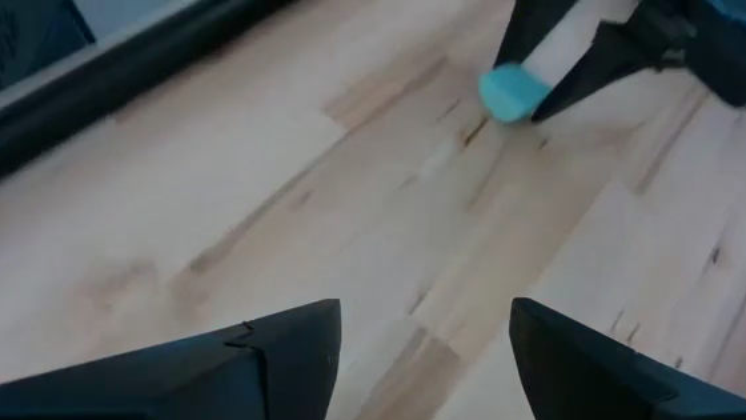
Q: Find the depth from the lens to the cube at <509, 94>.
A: Depth: 24.6 cm.
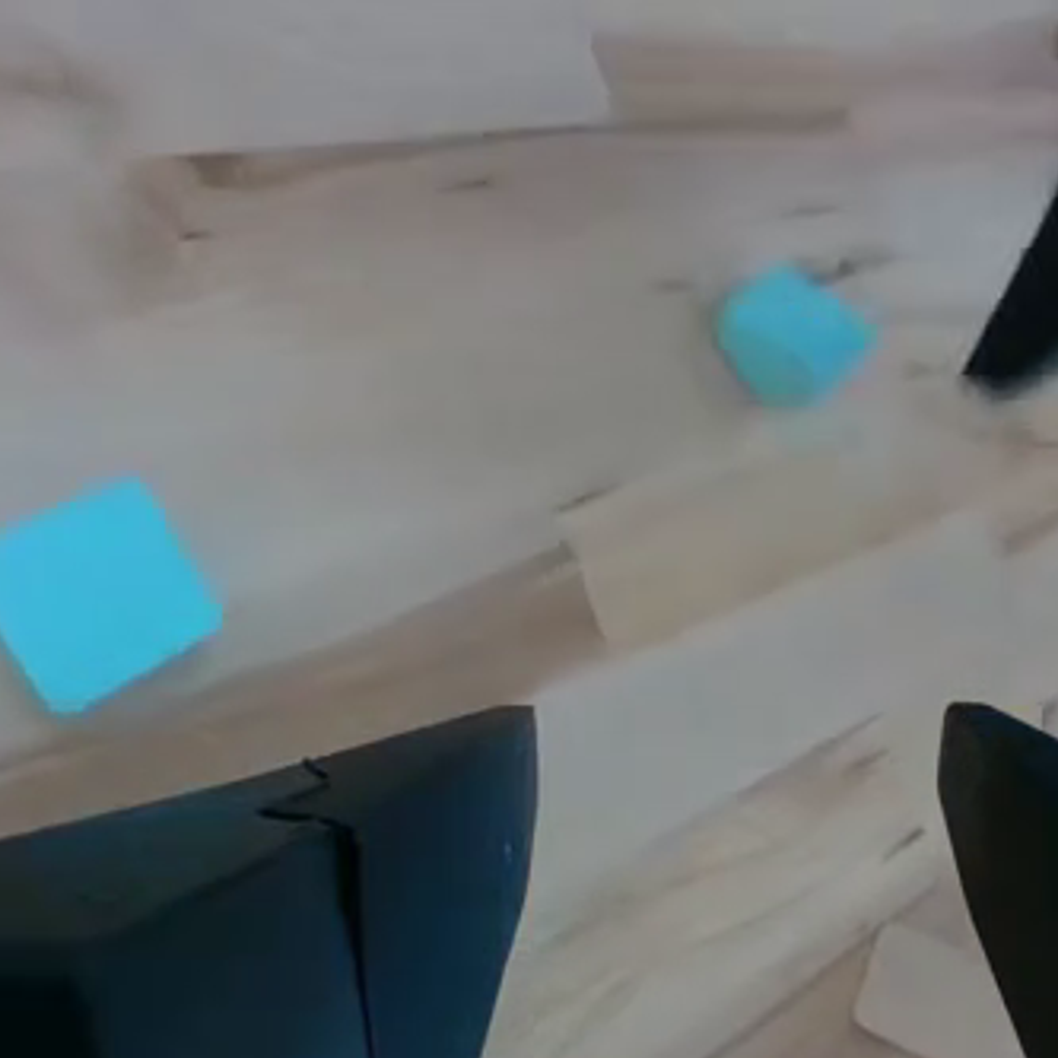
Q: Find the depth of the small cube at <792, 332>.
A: Depth: 29.1 cm.
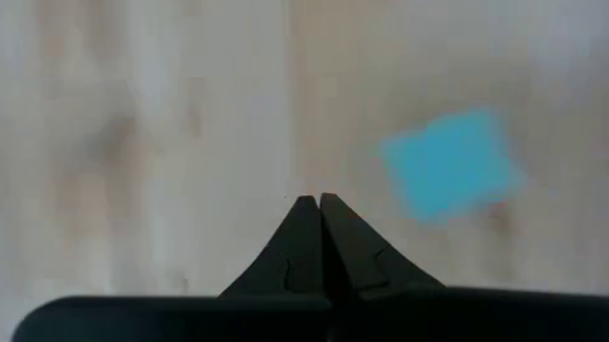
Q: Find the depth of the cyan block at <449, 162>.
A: Depth: 15.7 cm.
